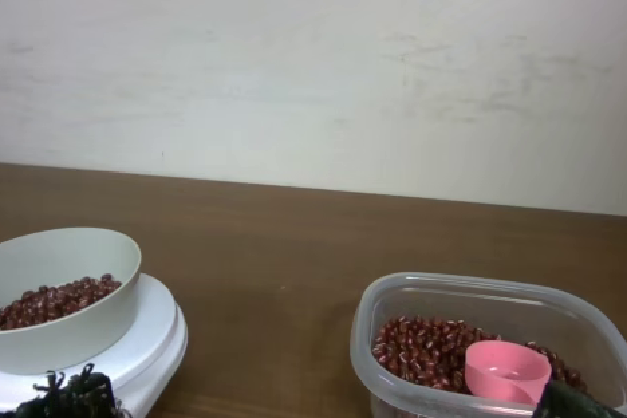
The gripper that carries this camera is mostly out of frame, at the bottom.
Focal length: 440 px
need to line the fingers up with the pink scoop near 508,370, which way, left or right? right
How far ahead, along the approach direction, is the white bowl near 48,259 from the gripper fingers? about 22.1 cm
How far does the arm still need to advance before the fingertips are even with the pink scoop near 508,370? about 13.1 cm
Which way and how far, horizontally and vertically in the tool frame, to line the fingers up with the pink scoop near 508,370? right by 10.5 cm, down by 10.6 cm
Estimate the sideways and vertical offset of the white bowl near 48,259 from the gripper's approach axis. left by 21.7 cm, down by 7.9 cm
